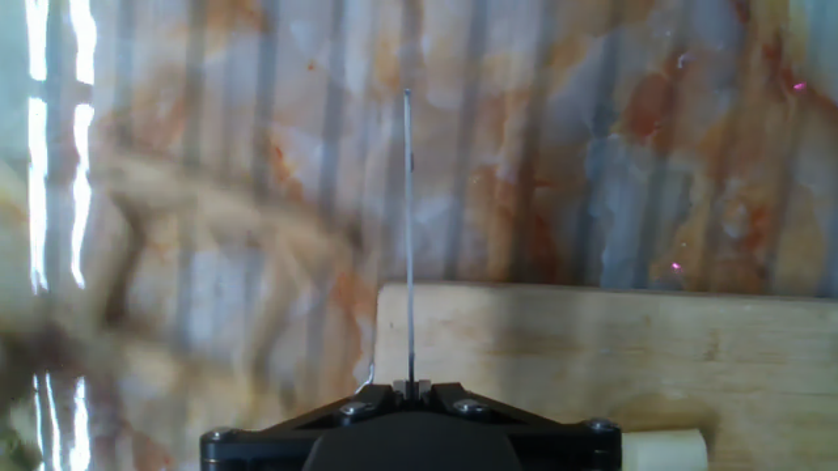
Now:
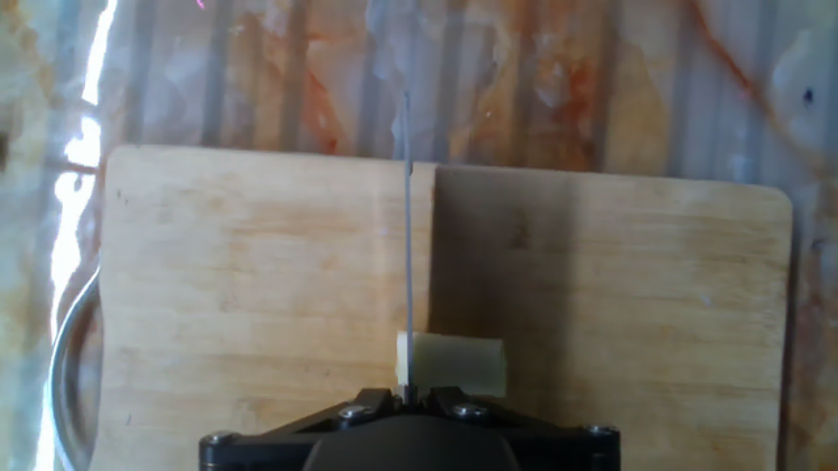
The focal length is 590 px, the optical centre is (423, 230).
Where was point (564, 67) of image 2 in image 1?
[747, 206]
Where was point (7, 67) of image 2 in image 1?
[276, 212]
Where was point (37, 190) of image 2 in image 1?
[308, 314]
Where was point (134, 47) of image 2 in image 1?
[387, 195]
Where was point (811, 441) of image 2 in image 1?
out of view
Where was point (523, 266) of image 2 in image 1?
[712, 374]
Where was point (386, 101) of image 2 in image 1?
[598, 236]
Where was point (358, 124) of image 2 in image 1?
[574, 255]
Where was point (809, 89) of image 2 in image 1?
out of view
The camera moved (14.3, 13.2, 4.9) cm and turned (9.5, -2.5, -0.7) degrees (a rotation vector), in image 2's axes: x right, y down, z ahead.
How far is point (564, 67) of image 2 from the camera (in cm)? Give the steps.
Match in image 1: (747, 206)
Lens distortion: small
With the camera's turn undone = (747, 206) rotated by (-9.5, 2.5, 0.7) degrees = (784, 309)
Disparity in y = 309 − 67 = 242 px
Pixels from centre = 309 − 230 = 79 px
Depth = (focal length × move down − pixels from centre × move ahead) / disparity = (590 × 13.2 − 79 × 4.9) / 242 = (7788 − 387.1) / 242 = 7400.9 / 242 = 30.6 cm
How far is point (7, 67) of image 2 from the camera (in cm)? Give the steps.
Match in image 1: (276, 212)
Lens distortion: small
With the camera's turn undone = (276, 212) rotated by (-9.5, 2.5, 0.7) degrees = (302, 308)
Disparity in x = 302 − 7 = 295 px
Pixels from centre = 302 − 423 = -121 px
Depth = (focal length × move right − pixels from centre × move ahead) / disparity = (590 × 14.3 − (-121) × 4.9) / 295 = (8437 − (-592.9)) / 295 = 9029.9 / 295 = 30.6 cm
